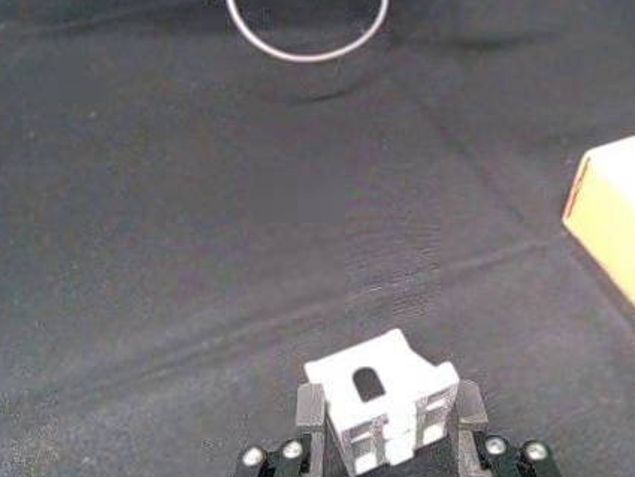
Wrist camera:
How far off is the surface at (623, 389) from the bracket at (383, 414)? I need it in centimeters. No need to be exact.
Around 10cm.
What depth does the camera see the surface at (32, 341) at? I need it in centimeters. No need to be exact.
Around 23cm.
How far off is the surface at (168, 123) from the surface at (534, 422)? I need it in centimeters. No need to be exact.
Around 22cm.
Is the surface at (534, 422) nearer the camera than the bracket at (383, 414) is? Return a boolean.
False
